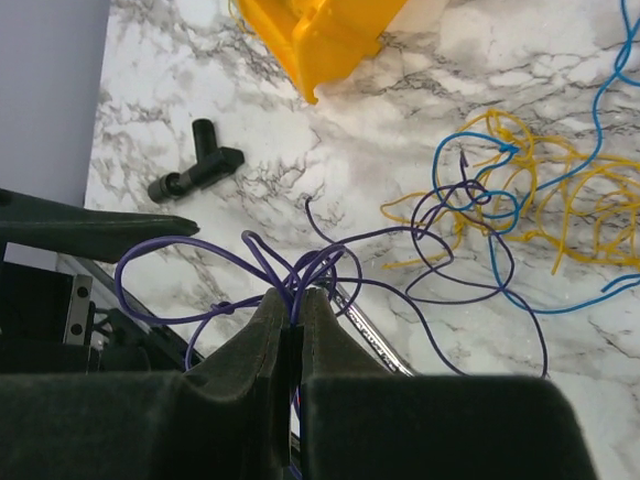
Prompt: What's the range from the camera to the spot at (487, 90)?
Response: 26.8 centimetres

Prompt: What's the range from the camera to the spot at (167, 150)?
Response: 48.6 centimetres

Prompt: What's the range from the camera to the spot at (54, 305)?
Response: 22.5 centimetres

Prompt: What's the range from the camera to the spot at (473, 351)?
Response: 27.9 centimetres

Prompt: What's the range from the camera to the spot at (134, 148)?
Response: 53.1 centimetres

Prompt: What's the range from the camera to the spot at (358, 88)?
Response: 32.7 centimetres

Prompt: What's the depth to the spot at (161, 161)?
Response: 49.5 centimetres

